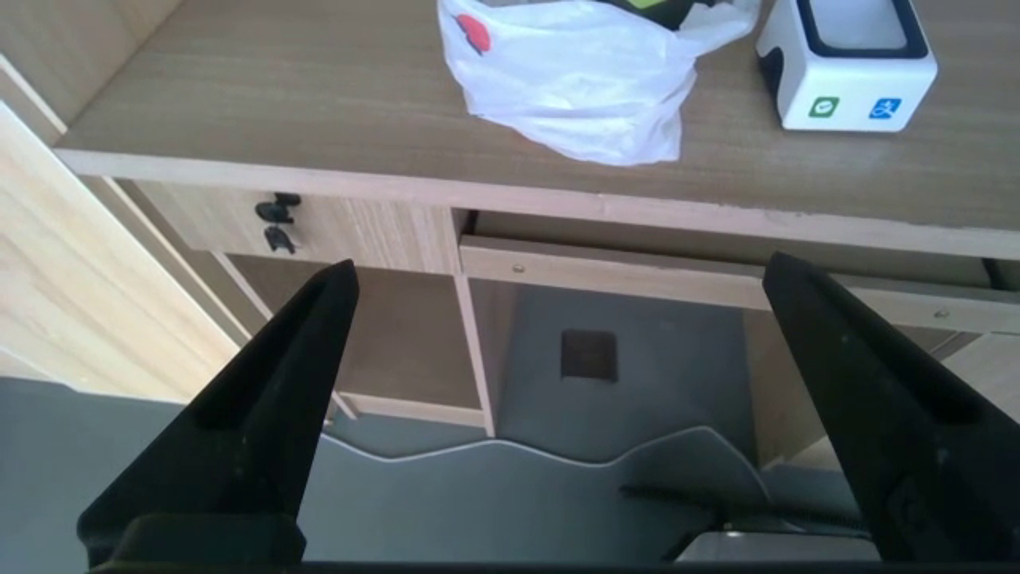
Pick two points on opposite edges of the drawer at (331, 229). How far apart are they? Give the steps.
Real size ≈ 29.6 cm
Endpoints: (162, 214), (457, 241)
Size in the image = √((457 − 162)² + (241 − 214)²) = 296 px
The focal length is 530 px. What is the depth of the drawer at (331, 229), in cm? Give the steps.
Depth = focal length × real size ÷ size in the image = 530 × 29.6 ÷ 296 = 53.0 cm
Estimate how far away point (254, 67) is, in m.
0.48
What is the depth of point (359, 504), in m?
0.94
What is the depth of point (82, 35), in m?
0.45
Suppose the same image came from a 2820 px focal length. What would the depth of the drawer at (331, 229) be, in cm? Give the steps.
Depth = focal length × real size ÷ size in the image = 2820 × 29.6 ÷ 296 = 282.0 cm
